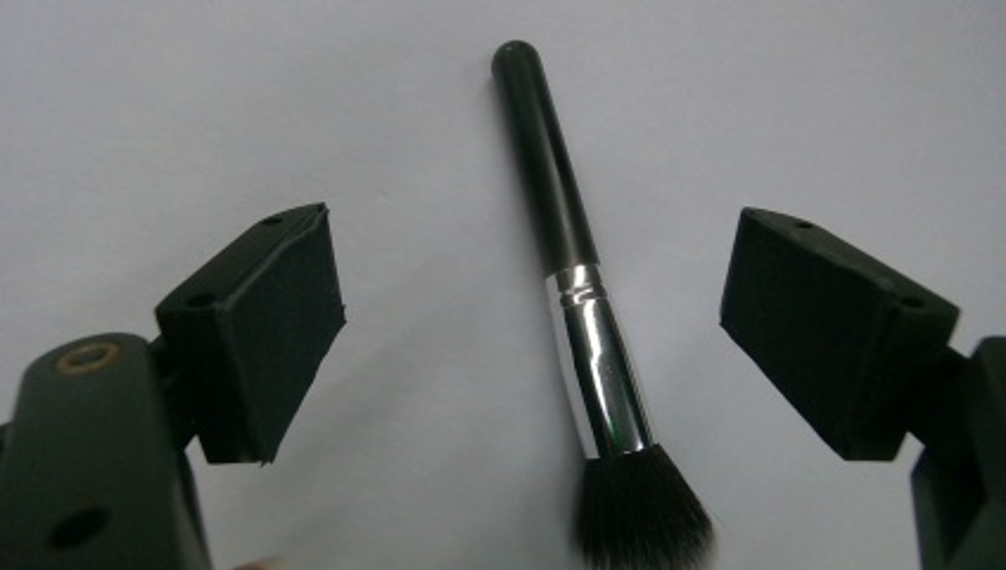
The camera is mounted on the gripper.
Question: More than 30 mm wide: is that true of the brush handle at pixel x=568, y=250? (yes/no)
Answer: No.

